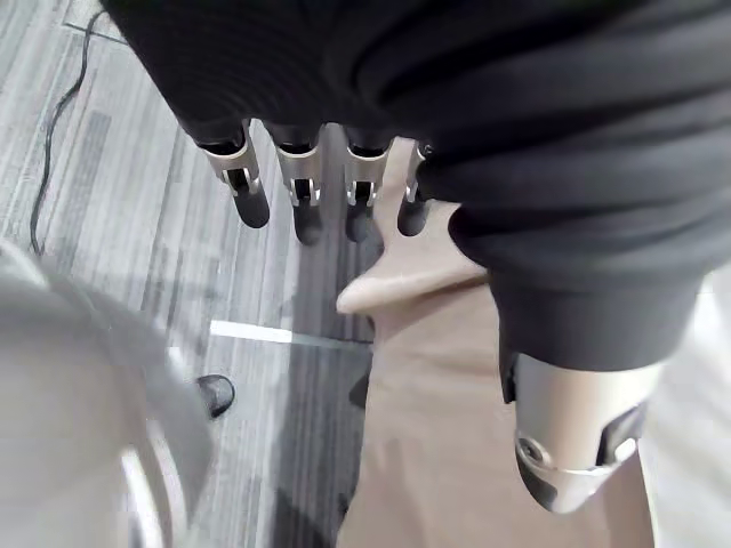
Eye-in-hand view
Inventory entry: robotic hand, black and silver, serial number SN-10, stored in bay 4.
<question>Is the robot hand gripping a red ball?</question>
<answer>No, there is no red ball in the hand.</answer>
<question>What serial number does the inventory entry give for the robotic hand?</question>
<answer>SN-10</answer>
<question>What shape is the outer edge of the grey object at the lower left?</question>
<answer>Curved and rounded</answer>
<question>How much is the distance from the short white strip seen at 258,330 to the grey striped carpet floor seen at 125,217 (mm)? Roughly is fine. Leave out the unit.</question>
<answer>270</answer>
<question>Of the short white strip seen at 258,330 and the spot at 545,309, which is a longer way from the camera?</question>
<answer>short white strip seen at 258,330</answer>
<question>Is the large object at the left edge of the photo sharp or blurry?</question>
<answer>Blurry</answer>
